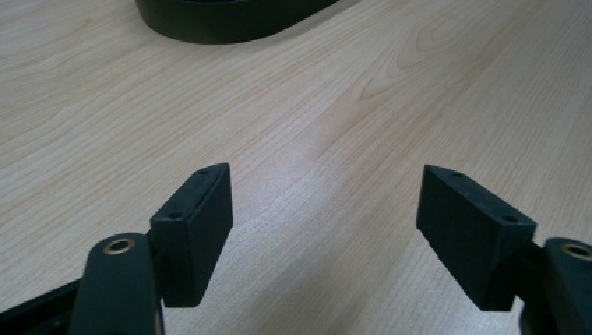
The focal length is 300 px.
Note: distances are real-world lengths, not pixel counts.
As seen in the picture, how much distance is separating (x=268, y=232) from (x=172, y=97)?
0.114 meters

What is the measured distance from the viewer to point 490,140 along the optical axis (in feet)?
0.569

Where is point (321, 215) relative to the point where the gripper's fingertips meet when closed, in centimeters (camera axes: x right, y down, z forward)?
(0.2, 1.6, 3.1)

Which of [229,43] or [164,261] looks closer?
[164,261]

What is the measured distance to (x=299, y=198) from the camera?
149 millimetres

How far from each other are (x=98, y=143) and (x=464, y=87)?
230 millimetres

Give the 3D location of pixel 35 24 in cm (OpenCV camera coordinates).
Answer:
(-20.9, -11.5, 24.2)

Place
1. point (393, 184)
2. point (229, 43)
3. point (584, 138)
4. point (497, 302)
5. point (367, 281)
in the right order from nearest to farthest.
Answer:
point (497, 302) < point (367, 281) < point (393, 184) < point (584, 138) < point (229, 43)

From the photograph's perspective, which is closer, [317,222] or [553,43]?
[317,222]

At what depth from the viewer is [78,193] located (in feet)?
0.490

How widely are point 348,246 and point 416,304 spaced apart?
0.115ft

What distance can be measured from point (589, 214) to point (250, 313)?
166 millimetres

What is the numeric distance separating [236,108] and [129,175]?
0.071 metres

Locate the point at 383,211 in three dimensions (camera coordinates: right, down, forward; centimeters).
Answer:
(4.3, 2.1, 14.5)

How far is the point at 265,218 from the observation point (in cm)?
14.2

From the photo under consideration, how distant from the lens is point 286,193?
0.151 metres

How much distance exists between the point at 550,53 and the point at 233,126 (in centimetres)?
24.2

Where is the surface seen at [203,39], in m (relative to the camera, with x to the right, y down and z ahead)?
(-0.069, -0.096, 0.226)

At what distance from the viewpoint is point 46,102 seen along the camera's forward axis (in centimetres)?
18.8

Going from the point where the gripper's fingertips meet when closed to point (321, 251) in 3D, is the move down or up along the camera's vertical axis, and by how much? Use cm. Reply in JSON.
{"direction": "down", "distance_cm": 3.1}

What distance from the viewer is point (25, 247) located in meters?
0.132

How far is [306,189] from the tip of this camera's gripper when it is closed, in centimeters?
4.0

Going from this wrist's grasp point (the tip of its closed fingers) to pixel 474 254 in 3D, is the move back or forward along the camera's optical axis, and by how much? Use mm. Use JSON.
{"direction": "back", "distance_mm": 40}

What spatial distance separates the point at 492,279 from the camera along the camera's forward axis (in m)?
0.067

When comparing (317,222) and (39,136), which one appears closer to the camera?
(317,222)

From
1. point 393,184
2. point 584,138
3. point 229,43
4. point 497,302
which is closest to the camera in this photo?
point 497,302

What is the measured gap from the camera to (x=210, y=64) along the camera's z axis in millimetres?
213
